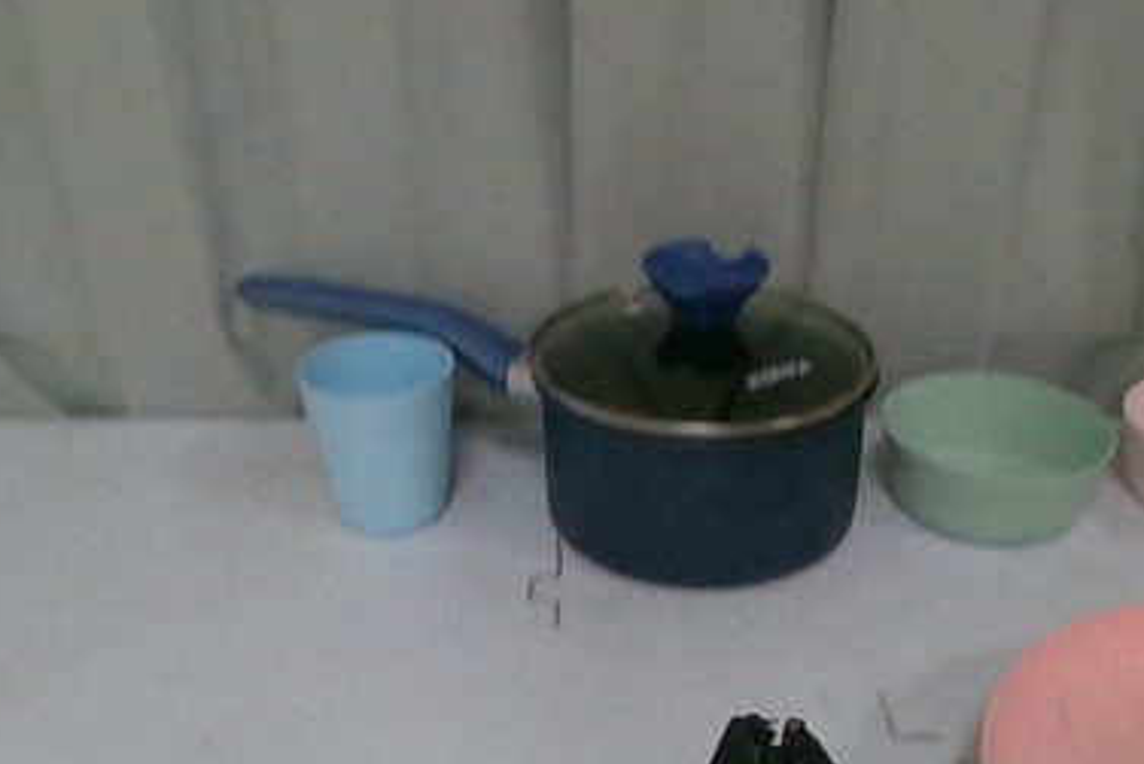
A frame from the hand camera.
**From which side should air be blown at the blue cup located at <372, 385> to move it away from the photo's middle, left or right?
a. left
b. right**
b.

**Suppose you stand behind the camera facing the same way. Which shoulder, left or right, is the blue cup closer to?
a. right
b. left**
b.

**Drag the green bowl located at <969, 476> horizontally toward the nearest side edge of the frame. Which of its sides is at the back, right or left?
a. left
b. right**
a.

